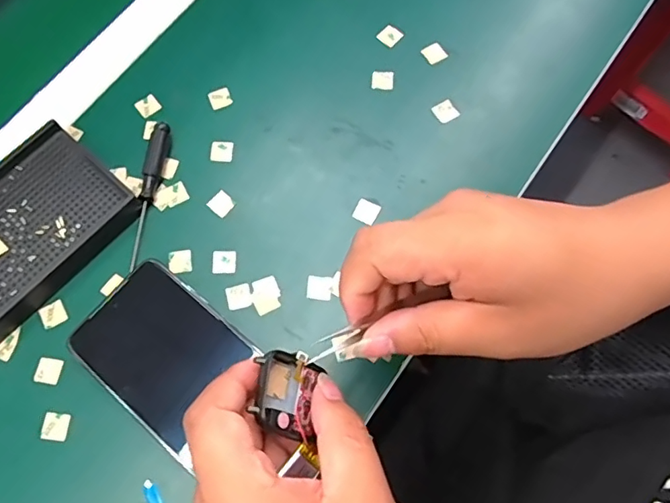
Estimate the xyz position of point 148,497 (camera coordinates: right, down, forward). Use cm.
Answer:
(-11.1, 14.5, 30.4)

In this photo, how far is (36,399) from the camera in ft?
1.055

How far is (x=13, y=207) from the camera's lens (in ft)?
1.136

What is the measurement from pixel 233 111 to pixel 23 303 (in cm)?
19.9

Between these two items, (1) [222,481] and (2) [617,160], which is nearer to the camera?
(1) [222,481]

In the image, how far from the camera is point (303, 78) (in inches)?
15.83

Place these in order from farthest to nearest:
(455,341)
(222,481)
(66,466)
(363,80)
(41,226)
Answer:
(363,80)
(41,226)
(66,466)
(455,341)
(222,481)

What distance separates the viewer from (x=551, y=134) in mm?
413

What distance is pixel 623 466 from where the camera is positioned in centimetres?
31.5

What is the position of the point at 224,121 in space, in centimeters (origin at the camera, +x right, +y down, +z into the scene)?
(-8.3, -9.7, 38.9)

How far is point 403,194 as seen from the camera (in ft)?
1.228

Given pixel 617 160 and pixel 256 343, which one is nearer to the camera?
pixel 256 343

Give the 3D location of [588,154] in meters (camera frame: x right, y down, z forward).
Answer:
(0.571, -0.220, 1.237)

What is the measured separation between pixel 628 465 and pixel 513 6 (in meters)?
0.342

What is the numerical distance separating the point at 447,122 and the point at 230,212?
0.568ft

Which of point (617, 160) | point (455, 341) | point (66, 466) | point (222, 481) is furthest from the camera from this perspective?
point (617, 160)

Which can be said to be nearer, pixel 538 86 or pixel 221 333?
pixel 221 333

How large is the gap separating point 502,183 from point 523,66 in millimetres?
96

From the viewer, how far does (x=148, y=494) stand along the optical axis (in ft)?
1.000

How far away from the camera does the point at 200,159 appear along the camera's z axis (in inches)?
14.89

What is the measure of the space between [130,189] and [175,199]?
3.3 cm

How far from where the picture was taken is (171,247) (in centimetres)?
35.5

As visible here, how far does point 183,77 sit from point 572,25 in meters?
0.309
